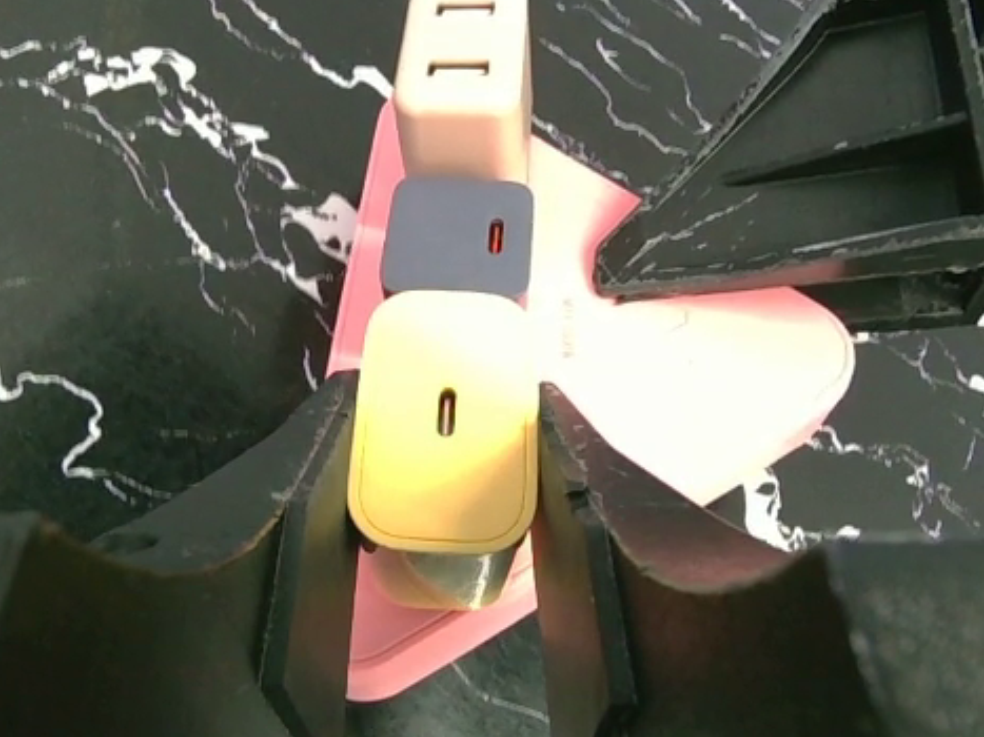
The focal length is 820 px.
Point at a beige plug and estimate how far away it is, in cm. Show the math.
Position in the image: (464, 70)
Opposite edges: (397, 81), (529, 81)
Size in the image = 529 - 397 = 132 px
True size ~ 2.6 cm
Depth = focal length * true size / size in the image = 820 * 2.6 / 132 = 16.2 cm
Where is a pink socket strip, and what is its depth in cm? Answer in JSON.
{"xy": [706, 386], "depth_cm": 17.9}
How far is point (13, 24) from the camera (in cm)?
22.4
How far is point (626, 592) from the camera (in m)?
0.068
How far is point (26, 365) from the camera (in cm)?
18.5
